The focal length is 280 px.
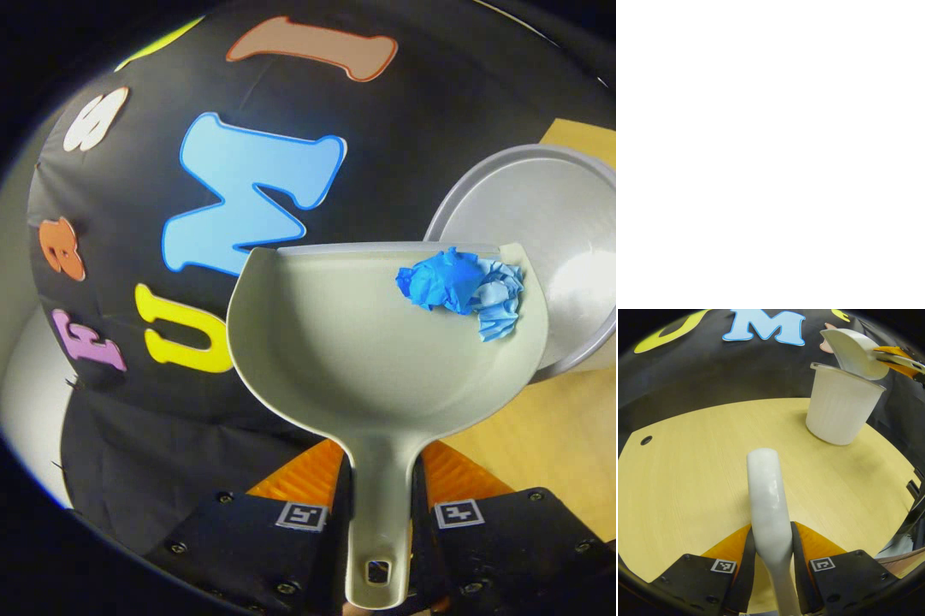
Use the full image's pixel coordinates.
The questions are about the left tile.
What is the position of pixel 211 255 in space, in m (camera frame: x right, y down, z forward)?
(-0.172, -0.105, 0.467)

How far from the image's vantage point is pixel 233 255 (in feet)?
1.53

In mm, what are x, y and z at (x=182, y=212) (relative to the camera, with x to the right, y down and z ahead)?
(-220, -185, 420)

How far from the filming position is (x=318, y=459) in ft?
0.36

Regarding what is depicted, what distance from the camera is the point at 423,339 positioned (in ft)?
0.52

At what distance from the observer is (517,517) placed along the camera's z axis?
4.2 cm

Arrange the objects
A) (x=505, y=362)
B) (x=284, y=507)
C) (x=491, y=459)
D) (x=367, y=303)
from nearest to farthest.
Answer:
(x=284, y=507) < (x=505, y=362) < (x=367, y=303) < (x=491, y=459)

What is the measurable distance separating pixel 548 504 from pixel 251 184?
0.49m

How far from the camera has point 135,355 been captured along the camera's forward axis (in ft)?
1.94

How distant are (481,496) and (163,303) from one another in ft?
1.90

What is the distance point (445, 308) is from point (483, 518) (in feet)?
0.47

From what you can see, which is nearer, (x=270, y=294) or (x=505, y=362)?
(x=505, y=362)

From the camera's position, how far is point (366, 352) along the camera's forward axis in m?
0.17

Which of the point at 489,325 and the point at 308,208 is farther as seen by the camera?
the point at 308,208

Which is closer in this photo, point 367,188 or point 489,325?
point 489,325

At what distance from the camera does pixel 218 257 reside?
469 mm

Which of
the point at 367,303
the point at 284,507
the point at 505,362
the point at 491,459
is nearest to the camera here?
the point at 284,507

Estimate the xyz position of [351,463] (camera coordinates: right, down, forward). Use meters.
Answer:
(0.016, 0.078, 0.106)

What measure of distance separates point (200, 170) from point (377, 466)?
481 millimetres

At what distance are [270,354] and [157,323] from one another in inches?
18.60

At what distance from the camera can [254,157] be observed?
37.5cm

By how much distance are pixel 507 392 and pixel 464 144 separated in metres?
0.46

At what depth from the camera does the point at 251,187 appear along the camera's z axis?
0.40 m
